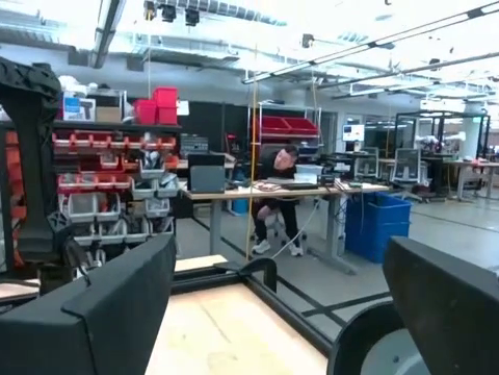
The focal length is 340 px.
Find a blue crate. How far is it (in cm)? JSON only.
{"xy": [383, 223], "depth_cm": 298.3}
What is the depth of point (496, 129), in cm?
533.6
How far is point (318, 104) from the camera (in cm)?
543.0
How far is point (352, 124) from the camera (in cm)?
535.3
